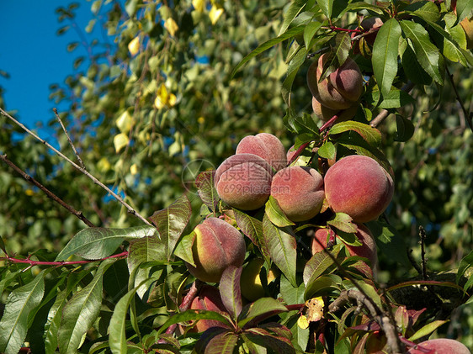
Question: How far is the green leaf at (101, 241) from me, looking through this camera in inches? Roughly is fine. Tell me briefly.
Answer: It's 28 inches away.

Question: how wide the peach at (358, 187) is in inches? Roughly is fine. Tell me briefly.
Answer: Somewhere near 3 inches.

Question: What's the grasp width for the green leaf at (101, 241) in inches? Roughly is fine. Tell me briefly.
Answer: Approximately 1 inch.

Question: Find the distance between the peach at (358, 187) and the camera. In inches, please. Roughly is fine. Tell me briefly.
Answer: Around 28 inches.

